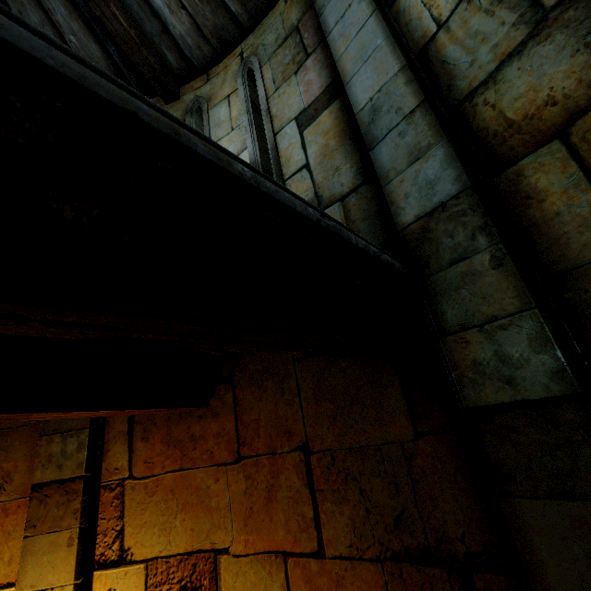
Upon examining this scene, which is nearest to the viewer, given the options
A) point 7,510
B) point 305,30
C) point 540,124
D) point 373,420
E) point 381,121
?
point 540,124

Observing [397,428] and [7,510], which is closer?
[397,428]

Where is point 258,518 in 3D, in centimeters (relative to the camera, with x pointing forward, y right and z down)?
(220, -28, 166)

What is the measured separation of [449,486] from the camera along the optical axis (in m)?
1.59

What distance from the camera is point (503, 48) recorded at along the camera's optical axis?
1.67 meters

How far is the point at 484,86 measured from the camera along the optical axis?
1.74m

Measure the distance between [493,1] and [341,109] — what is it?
47.7 inches

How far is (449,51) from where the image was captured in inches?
76.7

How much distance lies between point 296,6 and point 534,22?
122 inches

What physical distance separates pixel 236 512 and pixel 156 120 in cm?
263

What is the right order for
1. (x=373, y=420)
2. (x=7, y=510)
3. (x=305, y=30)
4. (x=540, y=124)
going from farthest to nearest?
1. (x=305, y=30)
2. (x=7, y=510)
3. (x=373, y=420)
4. (x=540, y=124)

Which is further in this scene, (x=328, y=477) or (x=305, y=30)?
(x=305, y=30)

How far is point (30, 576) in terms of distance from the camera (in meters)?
2.29

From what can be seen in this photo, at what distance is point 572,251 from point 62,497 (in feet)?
12.8

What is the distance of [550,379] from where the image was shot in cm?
126

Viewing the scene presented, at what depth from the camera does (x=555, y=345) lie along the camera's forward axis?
4.15ft

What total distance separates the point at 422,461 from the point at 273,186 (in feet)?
5.59

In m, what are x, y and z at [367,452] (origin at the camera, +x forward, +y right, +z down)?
(1.91, 0.47, 1.02)

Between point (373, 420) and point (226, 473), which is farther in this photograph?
point (226, 473)

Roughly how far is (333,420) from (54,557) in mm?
2476

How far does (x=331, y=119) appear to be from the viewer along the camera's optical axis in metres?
2.76

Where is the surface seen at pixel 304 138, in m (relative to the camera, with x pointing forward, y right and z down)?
(2.96, 0.09, -1.57)

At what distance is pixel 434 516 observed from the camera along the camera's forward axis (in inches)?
63.5
